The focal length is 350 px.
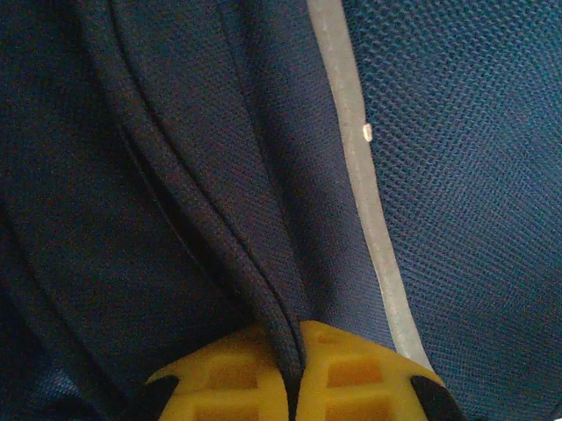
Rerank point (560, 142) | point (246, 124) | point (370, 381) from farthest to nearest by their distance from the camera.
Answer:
point (560, 142)
point (246, 124)
point (370, 381)

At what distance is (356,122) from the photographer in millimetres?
96

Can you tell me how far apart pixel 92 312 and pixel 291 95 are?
72 millimetres

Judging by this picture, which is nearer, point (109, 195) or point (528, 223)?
point (109, 195)

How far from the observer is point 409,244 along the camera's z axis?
0.358ft

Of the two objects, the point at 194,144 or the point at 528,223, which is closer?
the point at 194,144

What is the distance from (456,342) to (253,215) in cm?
9.3

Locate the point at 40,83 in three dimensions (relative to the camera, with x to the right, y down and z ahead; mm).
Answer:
(-51, -27, 73)

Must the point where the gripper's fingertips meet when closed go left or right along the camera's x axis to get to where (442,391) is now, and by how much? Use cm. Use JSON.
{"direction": "right", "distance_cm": 2.7}

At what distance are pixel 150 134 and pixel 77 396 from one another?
0.221 ft

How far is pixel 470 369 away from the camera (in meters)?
0.13

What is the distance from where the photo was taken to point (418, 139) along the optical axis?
9.9 centimetres

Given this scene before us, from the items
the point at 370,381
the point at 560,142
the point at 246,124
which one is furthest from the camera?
the point at 560,142

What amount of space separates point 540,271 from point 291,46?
11.8 cm

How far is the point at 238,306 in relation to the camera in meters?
0.09

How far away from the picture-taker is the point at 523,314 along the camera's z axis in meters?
0.13

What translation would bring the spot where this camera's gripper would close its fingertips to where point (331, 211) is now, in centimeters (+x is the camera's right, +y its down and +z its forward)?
(1.3, -3.4, 0.5)

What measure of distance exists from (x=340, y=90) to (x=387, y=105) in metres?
0.01

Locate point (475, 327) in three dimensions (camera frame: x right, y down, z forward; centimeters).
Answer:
(7.1, 4.2, 12.5)

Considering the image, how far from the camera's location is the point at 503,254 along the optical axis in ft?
0.39

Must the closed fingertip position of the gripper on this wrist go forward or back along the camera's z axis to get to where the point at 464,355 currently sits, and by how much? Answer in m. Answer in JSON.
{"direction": "forward", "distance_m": 0.033}

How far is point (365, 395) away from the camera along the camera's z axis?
0.193 ft

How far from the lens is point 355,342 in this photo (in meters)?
0.08

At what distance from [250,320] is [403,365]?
1.60 inches

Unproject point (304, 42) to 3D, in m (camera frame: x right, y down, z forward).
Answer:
(0.006, -0.042, 0.086)

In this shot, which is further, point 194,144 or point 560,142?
point 560,142

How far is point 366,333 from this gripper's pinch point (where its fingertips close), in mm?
34
